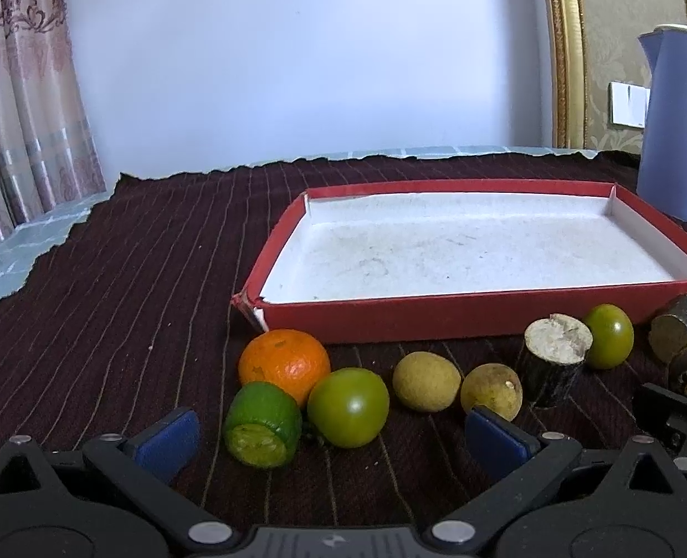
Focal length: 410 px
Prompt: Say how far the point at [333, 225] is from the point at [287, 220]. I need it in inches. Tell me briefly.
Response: They're about 2.5 inches apart.

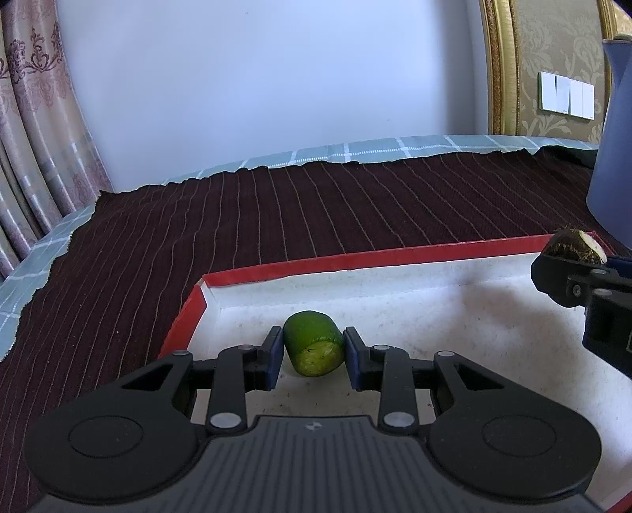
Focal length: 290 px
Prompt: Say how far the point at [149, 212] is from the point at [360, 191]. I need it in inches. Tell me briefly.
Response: They're about 12.4 inches apart.

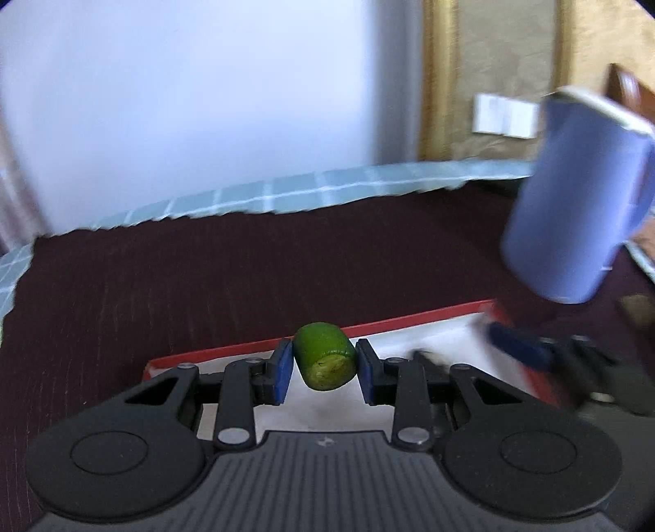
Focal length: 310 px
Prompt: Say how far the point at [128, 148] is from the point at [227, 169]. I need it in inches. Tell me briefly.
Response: They're about 11.6 inches apart.

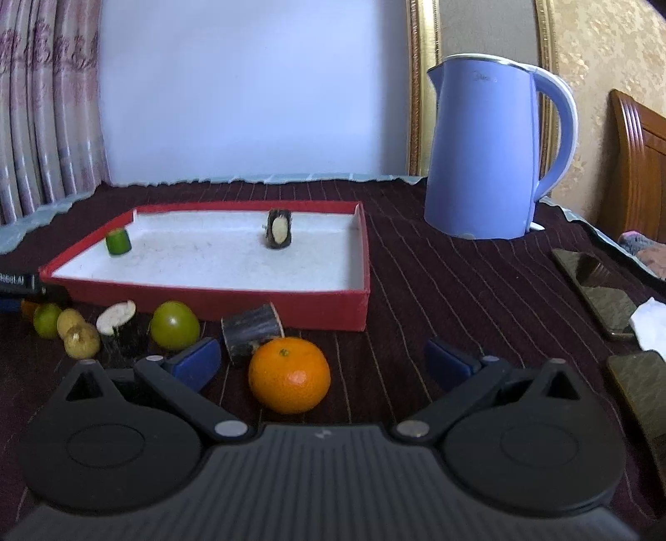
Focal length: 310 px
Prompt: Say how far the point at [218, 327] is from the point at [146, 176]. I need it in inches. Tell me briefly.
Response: They're about 44.1 inches apart.

